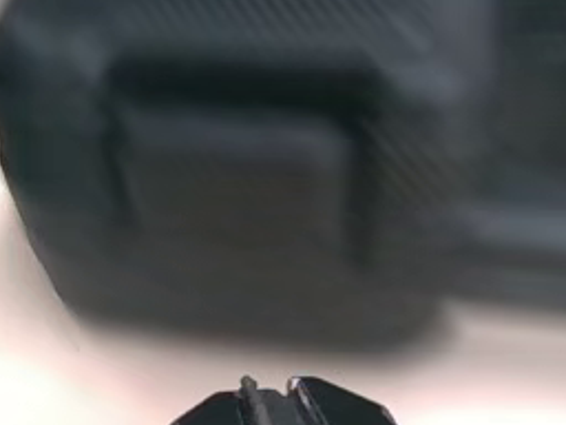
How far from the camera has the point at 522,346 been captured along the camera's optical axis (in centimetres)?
13.5

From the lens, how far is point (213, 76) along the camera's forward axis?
0.363 ft

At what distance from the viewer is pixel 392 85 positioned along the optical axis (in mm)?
107

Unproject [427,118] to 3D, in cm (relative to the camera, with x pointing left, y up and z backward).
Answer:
(-1.7, 1.1, -10.8)

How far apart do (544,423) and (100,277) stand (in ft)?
0.228

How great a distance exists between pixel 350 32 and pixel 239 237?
3.1cm

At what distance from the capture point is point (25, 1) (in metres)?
0.116

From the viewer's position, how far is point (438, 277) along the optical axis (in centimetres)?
12.2

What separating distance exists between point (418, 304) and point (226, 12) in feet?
0.156

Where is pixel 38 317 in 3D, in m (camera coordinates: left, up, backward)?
(0.041, -0.017, -0.142)

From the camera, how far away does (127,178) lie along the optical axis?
119 mm

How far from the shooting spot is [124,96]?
0.367 ft

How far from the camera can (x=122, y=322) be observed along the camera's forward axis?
0.138 m

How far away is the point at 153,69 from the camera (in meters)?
0.112

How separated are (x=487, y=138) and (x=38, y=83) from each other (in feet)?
0.188

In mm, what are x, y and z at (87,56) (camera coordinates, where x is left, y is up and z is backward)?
(25, 19, -112)
